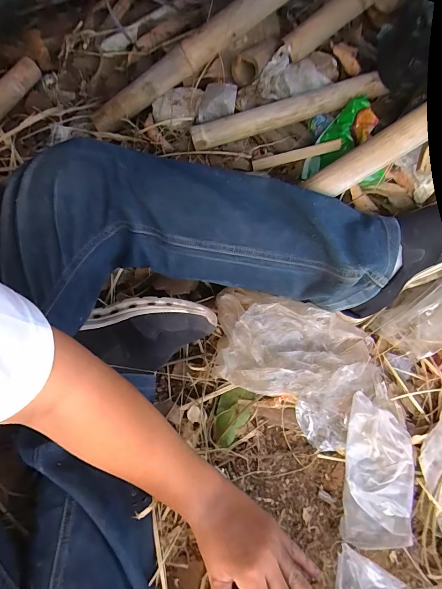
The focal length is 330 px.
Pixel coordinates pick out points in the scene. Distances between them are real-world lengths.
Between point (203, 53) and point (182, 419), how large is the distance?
60.3 cm

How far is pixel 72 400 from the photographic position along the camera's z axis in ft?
0.82

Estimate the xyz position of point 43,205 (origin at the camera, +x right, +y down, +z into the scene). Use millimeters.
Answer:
(-191, -96, 351)

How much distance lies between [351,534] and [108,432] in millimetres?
326

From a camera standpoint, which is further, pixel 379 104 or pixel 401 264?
pixel 379 104

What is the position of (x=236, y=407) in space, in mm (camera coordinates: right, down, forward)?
(21, 154, 445)

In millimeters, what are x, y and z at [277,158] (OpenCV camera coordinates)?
(98, -236, 566)

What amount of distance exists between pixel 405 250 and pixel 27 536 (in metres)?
0.60

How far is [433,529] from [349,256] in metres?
0.34

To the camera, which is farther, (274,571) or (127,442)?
(274,571)

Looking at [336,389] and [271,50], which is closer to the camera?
[336,389]

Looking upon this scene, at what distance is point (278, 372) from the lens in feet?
1.38

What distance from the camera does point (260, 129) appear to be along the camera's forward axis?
551 millimetres

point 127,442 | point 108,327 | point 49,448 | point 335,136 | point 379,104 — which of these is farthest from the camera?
point 379,104

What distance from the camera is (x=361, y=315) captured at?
0.46 metres

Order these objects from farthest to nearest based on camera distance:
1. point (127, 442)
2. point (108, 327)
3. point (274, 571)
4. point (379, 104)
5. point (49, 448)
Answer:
point (379, 104)
point (108, 327)
point (49, 448)
point (274, 571)
point (127, 442)

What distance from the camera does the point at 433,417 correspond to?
44.4 cm

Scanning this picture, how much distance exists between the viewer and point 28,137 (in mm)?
587

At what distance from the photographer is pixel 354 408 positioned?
42.7 centimetres

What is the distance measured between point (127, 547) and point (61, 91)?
75.3 centimetres

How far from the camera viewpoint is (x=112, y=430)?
268mm

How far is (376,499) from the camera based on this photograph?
0.40 meters

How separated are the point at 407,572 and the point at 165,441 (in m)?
0.34
